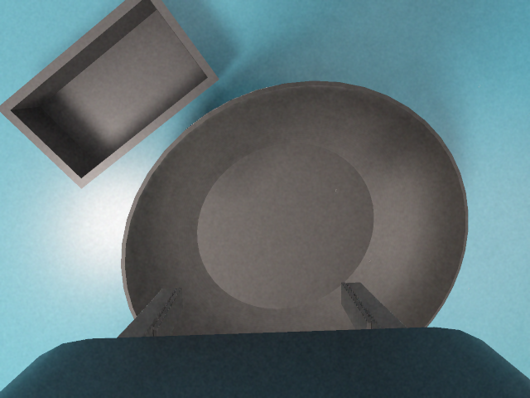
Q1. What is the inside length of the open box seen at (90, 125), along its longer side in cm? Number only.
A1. 7.3

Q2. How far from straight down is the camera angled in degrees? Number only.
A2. 21

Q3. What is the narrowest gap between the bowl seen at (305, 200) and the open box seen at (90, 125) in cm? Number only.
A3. 1.0

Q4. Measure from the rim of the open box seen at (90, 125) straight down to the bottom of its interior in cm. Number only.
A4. 2.5

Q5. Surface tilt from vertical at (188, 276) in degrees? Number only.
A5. 60

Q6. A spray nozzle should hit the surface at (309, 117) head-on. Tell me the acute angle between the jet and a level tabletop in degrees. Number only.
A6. 54

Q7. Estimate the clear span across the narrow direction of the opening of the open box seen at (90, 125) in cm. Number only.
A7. 3.7

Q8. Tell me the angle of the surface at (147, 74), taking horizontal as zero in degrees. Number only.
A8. 0

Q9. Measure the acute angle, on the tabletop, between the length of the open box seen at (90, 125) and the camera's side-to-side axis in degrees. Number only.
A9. 36

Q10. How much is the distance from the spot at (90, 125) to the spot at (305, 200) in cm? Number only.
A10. 12.0

